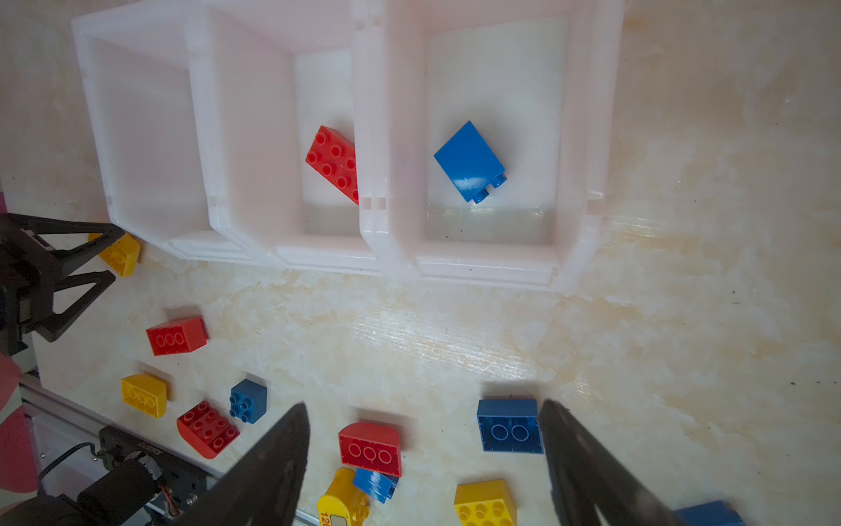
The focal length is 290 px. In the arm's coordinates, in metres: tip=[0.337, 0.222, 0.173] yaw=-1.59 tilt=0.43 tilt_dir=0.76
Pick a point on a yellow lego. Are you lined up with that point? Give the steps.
Yellow lego: at (486, 506)
Spot straight below the gripper: (479, 284)
Gap right in the image: about 0.015 m
Gap up in the image: about -0.186 m
Image right, in the arm's axes = (cos(yaw), sin(yaw)) = (cos(-1.59), sin(-1.59)) = (-0.019, -1.000)
Image up, in the arm's axes = (-sin(yaw), cos(yaw)) = (1.000, -0.019)
Move = gap right * image right + gap up * image up = 0.015 * (-0.019, -1.000) + (-0.186) * (1.000, -0.019) = (-0.186, -0.011) m
New position = tip + move = (0.337, 0.222) + (-0.186, -0.011) = (0.151, 0.211) m
Length of the move = sqrt((-0.186)^2 + (-0.011)^2) = 0.186 m
Lined up (within 0.02 m)? 0.186 >= 0.02, so no
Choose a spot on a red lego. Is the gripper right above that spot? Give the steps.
Red lego: at (369, 442)
Spot straight below the gripper: (479, 284)
Gap right in the image: about -0.097 m
Gap up in the image: about -0.151 m
Image right, in the arm's axes = (cos(yaw), sin(yaw)) = (cos(-1.59), sin(-1.59)) = (-0.019, -1.000)
Image up, in the arm's axes = (-sin(yaw), cos(yaw)) = (1.000, -0.019)
Move = gap right * image right + gap up * image up = -0.097 * (-0.019, -1.000) + (-0.151) * (1.000, -0.019) = (-0.149, 0.100) m
New position = tip + move = (0.337, 0.222) + (-0.149, 0.100) = (0.188, 0.322) m
Length of the move = sqrt((-0.149)^2 + 0.100^2) = 0.179 m
Lined up (within 0.02 m)? 0.179 >= 0.02, so no
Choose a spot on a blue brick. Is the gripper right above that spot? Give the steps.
Blue brick: at (509, 430)
Spot straight below the gripper: (479, 284)
Gap right in the image: about 0.030 m
Gap up in the image: about -0.108 m
Image right, in the arm's axes = (cos(yaw), sin(yaw)) = (cos(-1.59), sin(-1.59)) = (-0.019, -1.000)
Image up, in the arm's axes = (-sin(yaw), cos(yaw)) = (1.000, -0.019)
Move = gap right * image right + gap up * image up = 0.030 * (-0.019, -1.000) + (-0.108) * (1.000, -0.019) = (-0.109, -0.028) m
New position = tip + move = (0.337, 0.222) + (-0.109, -0.028) = (0.228, 0.194) m
Length of the move = sqrt((-0.109)^2 + (-0.028)^2) = 0.113 m
Lined up (within 0.02 m)? 0.113 >= 0.02, so no
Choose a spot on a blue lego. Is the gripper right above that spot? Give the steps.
Blue lego: at (465, 158)
Spot straight below the gripper: (479, 284)
Gap right in the image: about -0.007 m
Gap up in the image: about 0.091 m
Image right, in the arm's axes = (cos(yaw), sin(yaw)) = (cos(-1.59), sin(-1.59)) = (-0.019, -1.000)
Image up, in the arm's axes = (-sin(yaw), cos(yaw)) = (1.000, -0.019)
Move = gap right * image right + gap up * image up = -0.007 * (-0.019, -1.000) + 0.091 * (1.000, -0.019) = (0.091, 0.005) m
New position = tip + move = (0.337, 0.222) + (0.091, 0.005) = (0.428, 0.227) m
Length of the move = sqrt(0.091^2 + 0.005^2) = 0.091 m
Lined up (within 0.02 m)? 0.091 >= 0.02, so no
